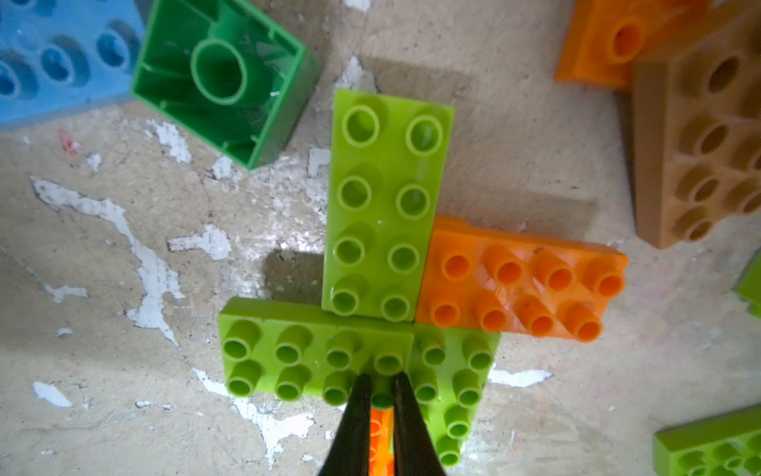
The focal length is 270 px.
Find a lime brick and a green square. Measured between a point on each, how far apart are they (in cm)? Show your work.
Lime brick: at (294, 351), depth ≈ 8.9 cm
Green square: at (453, 354), depth ≈ 9.6 cm
Gap across the image ≈ 5.5 cm
Depth gap = 9.6 - 8.9 = 0.7 cm
Total distance = √(gap across the image² + depth gap²) = √(5.5² + 0.7²) = 5.5 cm
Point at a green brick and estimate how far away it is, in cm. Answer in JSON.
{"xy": [226, 73], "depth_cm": 7.2}
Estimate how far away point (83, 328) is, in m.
0.114
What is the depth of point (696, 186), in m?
0.077
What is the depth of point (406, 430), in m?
0.069
